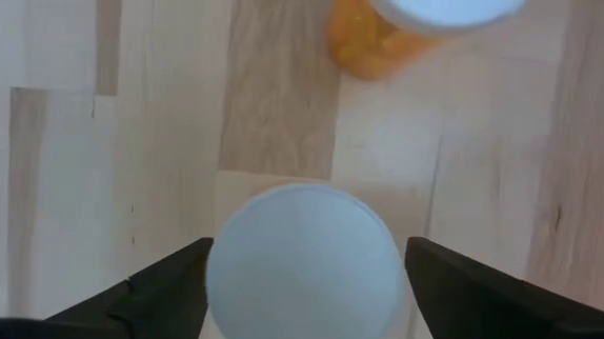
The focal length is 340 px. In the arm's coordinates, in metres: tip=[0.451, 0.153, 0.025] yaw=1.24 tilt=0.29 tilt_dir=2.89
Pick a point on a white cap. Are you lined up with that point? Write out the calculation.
White cap: pixel (306, 267)
Spot straight below the gripper: (311, 249)
Offset right in the picture ≈ -0.004 m
Offset up in the picture ≈ 0.004 m
Picture right, in the arm's axes = (cos(yaw), sin(yaw)) = (cos(1.24), sin(1.24)) = (0.325, 0.946)
Picture up, in the arm's axes = (-sin(yaw), cos(yaw)) = (-0.946, 0.325)
Move = offset right × picture right + offset up × picture up = -0.004 × (0.325, 0.946) + 0.004 × (-0.946, 0.325) = (-0.005, -0.002) m
Goal = tip + move = (0.451, 0.153) + (-0.005, -0.002) = (0.446, 0.151) m
Distance to move = √((-0.005)² + (-0.002)²) = 0.005 m
Lined up (within 0.02 m)? 0.005 < 0.02, so yes
